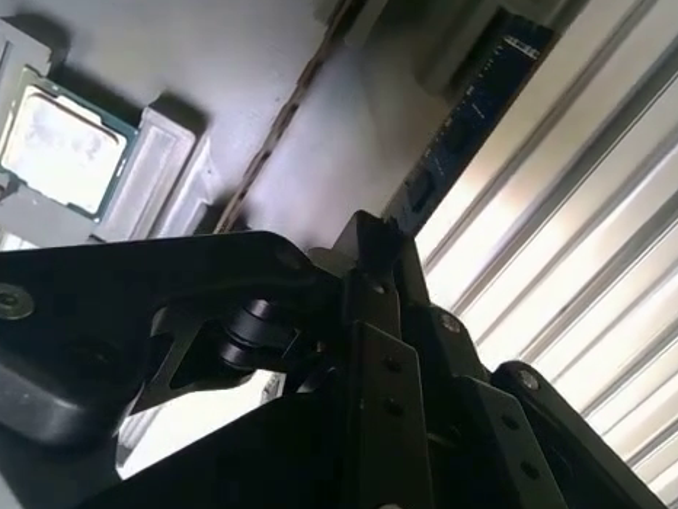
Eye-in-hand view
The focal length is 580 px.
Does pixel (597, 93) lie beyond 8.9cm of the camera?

Yes

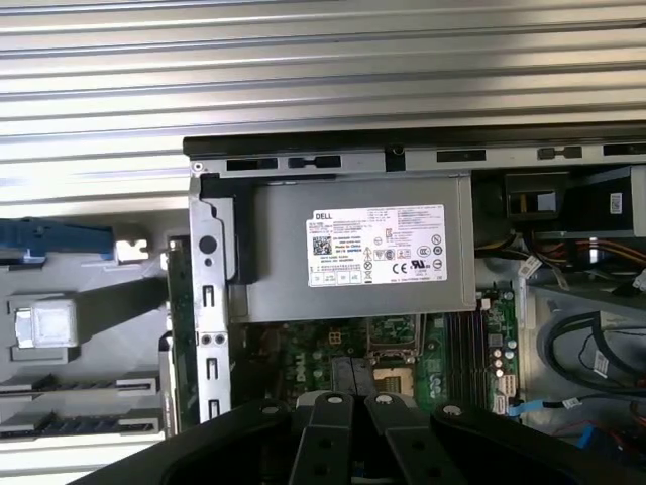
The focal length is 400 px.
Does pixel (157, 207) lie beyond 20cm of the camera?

Yes

